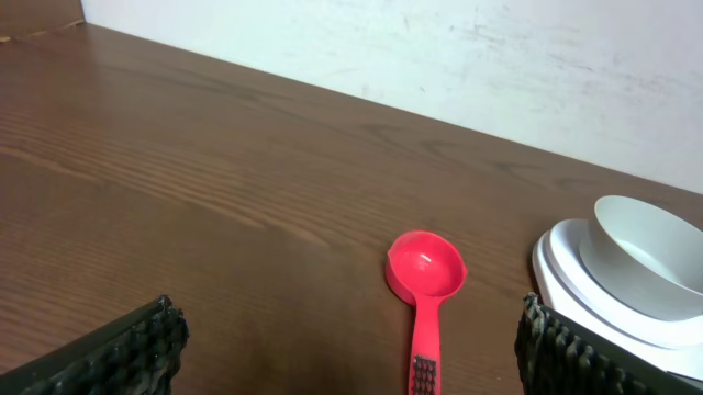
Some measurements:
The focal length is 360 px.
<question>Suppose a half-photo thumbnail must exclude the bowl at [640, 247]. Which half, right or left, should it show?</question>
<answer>Left.</answer>
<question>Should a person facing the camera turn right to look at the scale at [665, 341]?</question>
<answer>No.</answer>
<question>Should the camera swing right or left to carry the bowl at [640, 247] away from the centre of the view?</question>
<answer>Left.</answer>
